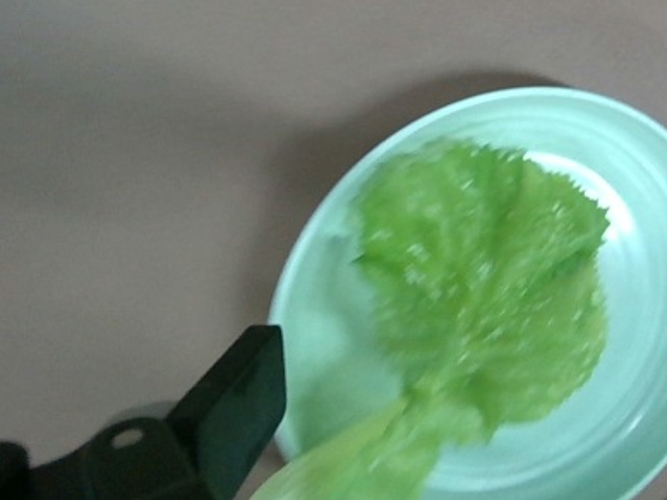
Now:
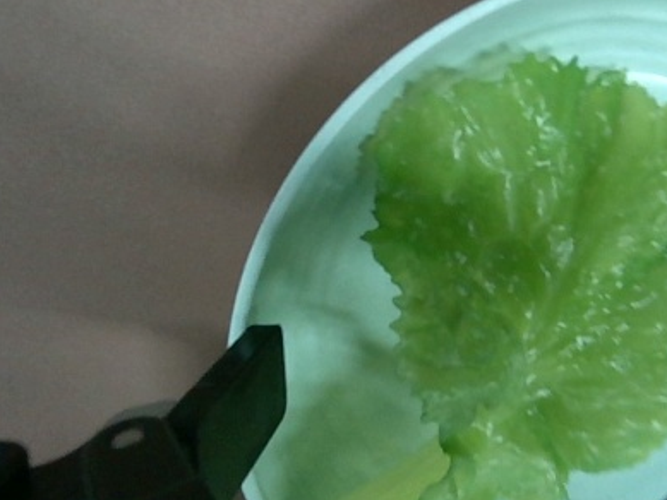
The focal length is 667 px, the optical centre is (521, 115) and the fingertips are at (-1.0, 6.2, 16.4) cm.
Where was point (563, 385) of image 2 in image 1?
[486, 362]
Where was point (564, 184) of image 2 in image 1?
[483, 225]
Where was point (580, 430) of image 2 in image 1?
[498, 393]
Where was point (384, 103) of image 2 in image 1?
[365, 178]
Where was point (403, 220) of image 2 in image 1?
[378, 250]
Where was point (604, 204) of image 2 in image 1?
[509, 238]
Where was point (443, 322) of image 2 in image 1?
[403, 316]
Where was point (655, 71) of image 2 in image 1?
[546, 149]
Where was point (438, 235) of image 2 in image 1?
[400, 260]
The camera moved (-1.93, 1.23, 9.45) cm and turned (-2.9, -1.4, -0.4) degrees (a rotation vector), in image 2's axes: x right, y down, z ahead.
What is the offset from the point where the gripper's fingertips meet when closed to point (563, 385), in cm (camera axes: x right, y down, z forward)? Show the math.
Match in image 1: (486, 362)
Lens distortion: small
With the camera's turn undone = (486, 362) rotated by (2.9, 1.4, 0.4) degrees = (501, 324)
Disparity in x = 501 - 563 = -62 px
Pixels from centre = 501 - 521 = -20 px
Depth = (focal length * move right - pixels from centre * move ahead) / disparity = (667 * (-1.93) - (-20) * 9.45) / (-62) = (-1287.31 - (-189)) / (-62) = -1098.31 / (-62) = 17.7 cm
Right of the camera = (x - centre x) * depth / focal length = (563 - 521) * 17.7 / 667 = 1.1 cm
Down from the camera = (y - centre y) * depth / focal length = (385 - 115) * 17.7 / 667 = 7.2 cm
From the fingertips = (right, down, depth) - fingertips = (1.1, 7.2, 17.7) - (-1.0, 6.2, 16.4) = (2.1, 1.0, 1.3) cm
Would closing now pinch that exact spot? maybe
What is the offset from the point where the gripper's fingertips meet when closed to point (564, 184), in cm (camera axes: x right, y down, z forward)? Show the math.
Match in image 1: (483, 225)
Lens distortion: small
With the camera's turn undone = (483, 225) rotated by (2.9, 1.4, 0.4) degrees = (499, 190)
Disparity in x = 499 - 564 = -65 px
Pixels from centre = 499 - 521 = -22 px
Depth = (focal length * move right - pixels from centre * move ahead) / disparity = (667 * (-1.93) - (-22) * 9.45) / (-65) = (-1287.31 - (-207.9)) / (-65) = -1079.41 / (-65) = 16.6 cm
Right of the camera = (x - centre x) * depth / focal length = (564 - 521) * 16.6 / 667 = 1.1 cm
Down from the camera = (y - centre y) * depth / focal length = (184 - 115) * 16.6 / 667 = 1.7 cm
From the fingertips = (right, down, depth) - fingertips = (1.1, 1.7, 16.6) - (-1.0, 6.2, 16.4) = (2.1, -4.5, 0.2) cm
Would closing now pinch that exact spot? no
